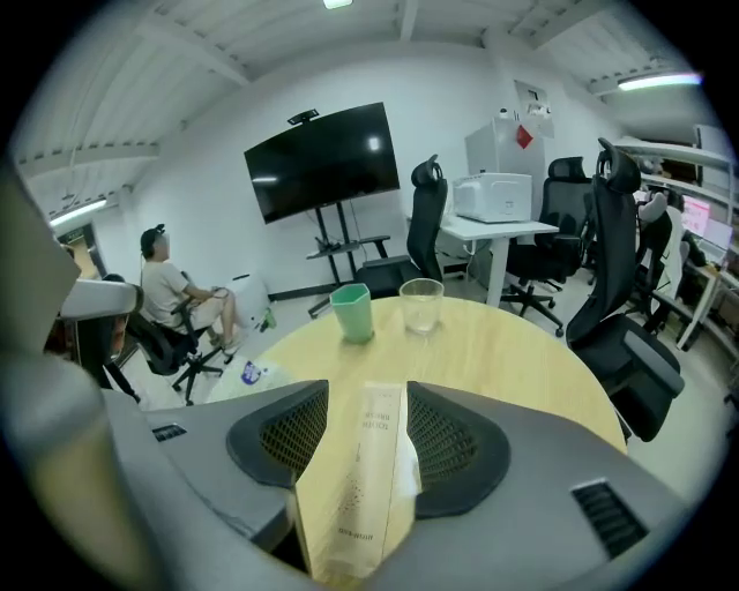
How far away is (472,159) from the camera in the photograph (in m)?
1.713

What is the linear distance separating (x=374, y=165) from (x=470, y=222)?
3.692 feet

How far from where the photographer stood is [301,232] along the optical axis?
8.022ft

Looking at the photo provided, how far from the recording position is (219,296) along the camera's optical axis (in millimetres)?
1707

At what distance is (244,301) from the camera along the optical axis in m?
2.215

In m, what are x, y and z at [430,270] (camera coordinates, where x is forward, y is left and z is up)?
(1.254, -0.515, 0.224)

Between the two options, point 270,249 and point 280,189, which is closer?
point 280,189

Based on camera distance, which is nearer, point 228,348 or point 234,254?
point 228,348

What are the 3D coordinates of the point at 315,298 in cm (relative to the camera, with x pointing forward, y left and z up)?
(278.5, 74.9, 3.2)

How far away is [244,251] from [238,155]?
5.123 feet

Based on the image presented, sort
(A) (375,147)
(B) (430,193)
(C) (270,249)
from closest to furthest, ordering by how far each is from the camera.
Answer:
(B) (430,193) < (A) (375,147) < (C) (270,249)

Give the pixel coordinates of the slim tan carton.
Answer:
[364, 486]

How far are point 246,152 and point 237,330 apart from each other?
236.7cm

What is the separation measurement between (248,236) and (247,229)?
11.5 centimetres

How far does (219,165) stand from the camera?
1.900 m

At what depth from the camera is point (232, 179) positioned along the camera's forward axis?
203.2cm

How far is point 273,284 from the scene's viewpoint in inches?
114.25

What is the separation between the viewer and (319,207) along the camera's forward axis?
1795 millimetres
